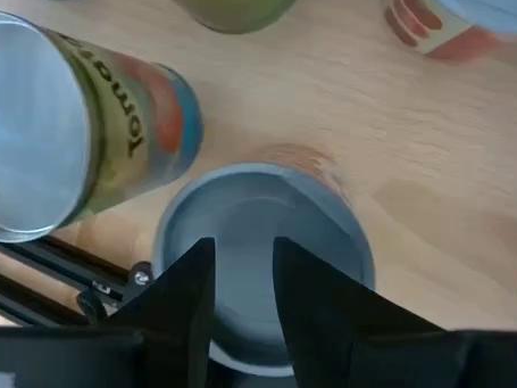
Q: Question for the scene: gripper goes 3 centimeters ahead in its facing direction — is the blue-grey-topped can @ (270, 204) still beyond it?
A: no
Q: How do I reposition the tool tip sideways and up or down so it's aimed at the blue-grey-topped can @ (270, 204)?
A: 1.0 centimeters right and 0.9 centimeters up in the gripper's own frame.
